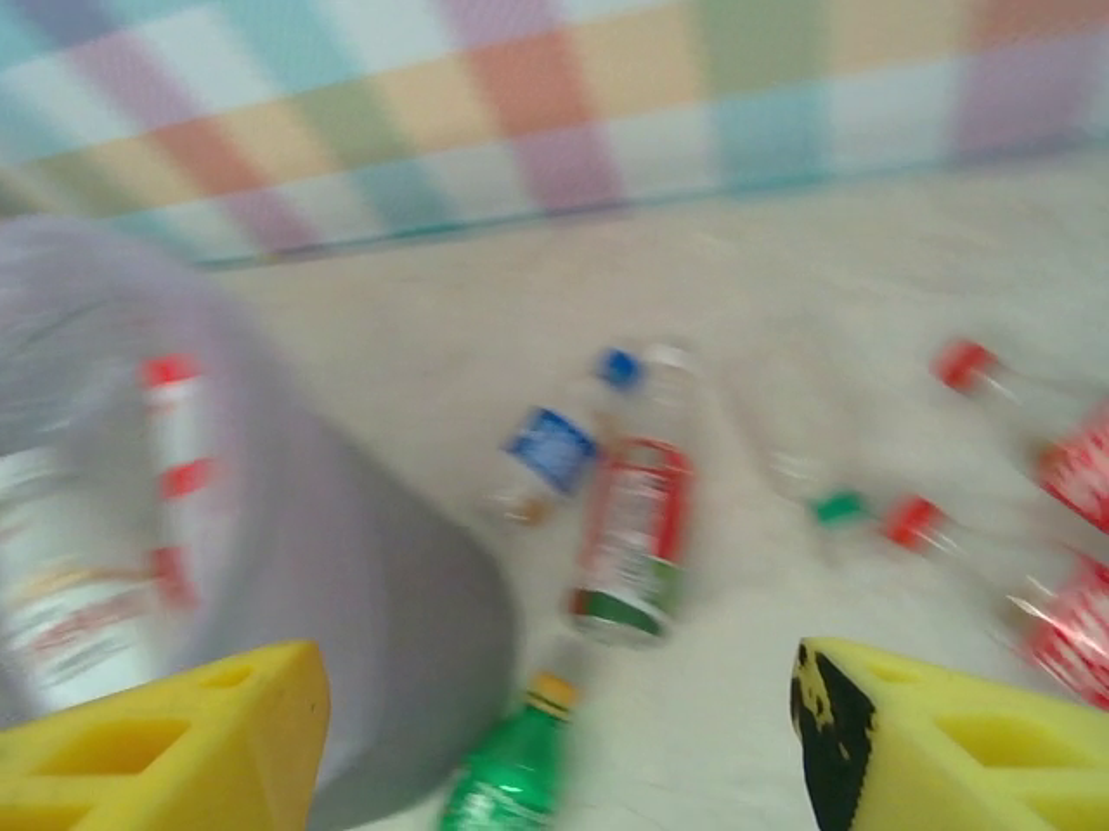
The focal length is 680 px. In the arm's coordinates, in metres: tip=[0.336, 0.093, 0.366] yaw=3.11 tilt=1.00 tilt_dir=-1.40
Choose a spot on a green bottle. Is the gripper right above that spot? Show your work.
Green bottle: pixel (510, 786)
Where the gripper would land: (747, 762)
Error right in the picture ~ -0.124 m
Error up in the picture ~ -0.012 m
Picture right, in the arm's axes = (cos(yaw), sin(yaw)) = (cos(3.11), sin(3.11)) = (-1.000, 0.032)
Picture up, in the arm's axes = (-sin(yaw), cos(yaw)) = (-0.032, -1.000)
Move = error right * picture right + error up * picture up = -0.124 * (-1.000, 0.032) + (-0.012) * (-0.032, -1.000) = (0.124, 0.008) m
New position = tip + move = (0.336, 0.093) + (0.124, 0.008) = (0.460, 0.101) m
Distance to move = sqrt(0.124**2 + 0.008**2) = 0.124 m
Lined up (within 0.02 m)? 0.124 >= 0.02, so no
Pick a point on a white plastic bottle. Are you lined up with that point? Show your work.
White plastic bottle: pixel (548, 454)
Where the gripper would land: (747, 762)
Error right in the picture ~ -0.098 m
Error up in the picture ~ 0.185 m
Picture right, in the arm's axes = (cos(yaw), sin(yaw)) = (cos(3.11), sin(3.11)) = (-1.000, 0.032)
Picture up, in the arm's axes = (-sin(yaw), cos(yaw)) = (-0.032, -1.000)
Move = error right * picture right + error up * picture up = -0.098 * (-1.000, 0.032) + 0.185 * (-0.032, -1.000) = (0.092, -0.188) m
New position = tip + move = (0.336, 0.093) + (0.092, -0.188) = (0.428, -0.095) m
Distance to move = sqrt(0.092**2 + (-0.188)**2) = 0.209 m
Lined up (within 0.02 m)? 0.209 >= 0.02, so no
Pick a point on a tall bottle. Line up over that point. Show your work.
Tall bottle: pixel (1052, 419)
Where the gripper would land: (747, 762)
Error right in the picture ~ 0.206 m
Error up in the picture ~ 0.179 m
Picture right, in the arm's axes = (cos(yaw), sin(yaw)) = (cos(3.11), sin(3.11)) = (-1.000, 0.032)
Picture up, in the arm's axes = (-sin(yaw), cos(yaw)) = (-0.032, -1.000)
Move = error right * picture right + error up * picture up = 0.206 * (-1.000, 0.032) + 0.179 * (-0.032, -1.000) = (-0.212, -0.172) m
New position = tip + move = (0.336, 0.093) + (-0.212, -0.172) = (0.124, -0.079) m
Distance to move = sqrt((-0.212)**2 + (-0.172)**2) = 0.273 m
Lined up already (within 0.02 m)? 0.273 >= 0.02, so no
